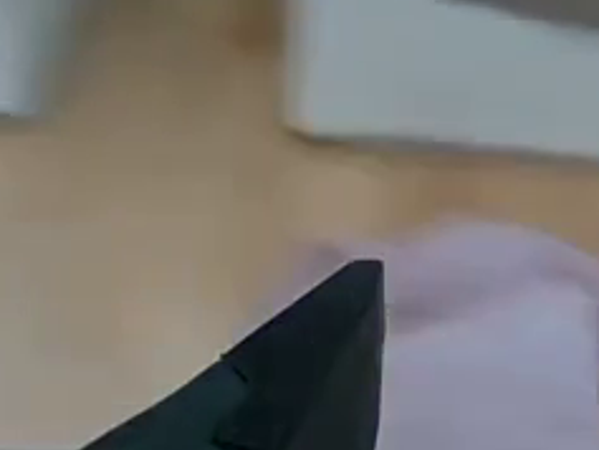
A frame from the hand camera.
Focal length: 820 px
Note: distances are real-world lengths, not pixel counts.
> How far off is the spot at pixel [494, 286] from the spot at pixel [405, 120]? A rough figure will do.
~14 centimetres
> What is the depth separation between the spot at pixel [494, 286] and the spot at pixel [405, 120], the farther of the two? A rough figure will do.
The spot at pixel [405, 120] is 12 centimetres farther back.
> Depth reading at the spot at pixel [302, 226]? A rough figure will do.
I'd estimate 39 centimetres.
